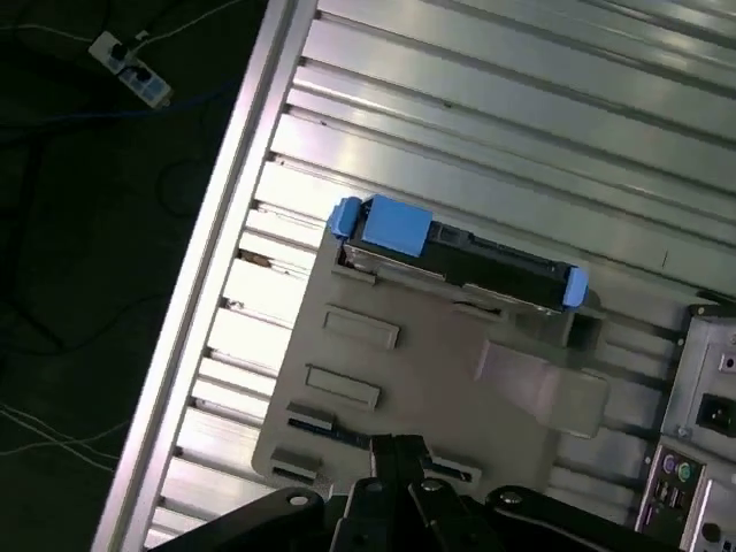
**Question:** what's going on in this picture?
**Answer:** a robot gripper is over a grooved metal table with a grey plastic holder, a black part with blue pieces standing in it, and part of a metal computer case off to the right.

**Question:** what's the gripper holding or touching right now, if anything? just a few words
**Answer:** nothing that i can see

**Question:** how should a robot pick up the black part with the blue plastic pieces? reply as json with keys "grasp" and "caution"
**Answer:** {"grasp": "close the jaws across its narrow width, near the middle of the long body", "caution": "grip gently, and don't pull on the blue plastic pieces in case they move or come off"}

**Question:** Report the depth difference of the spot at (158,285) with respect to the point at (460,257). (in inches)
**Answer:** approx. 38.8 in

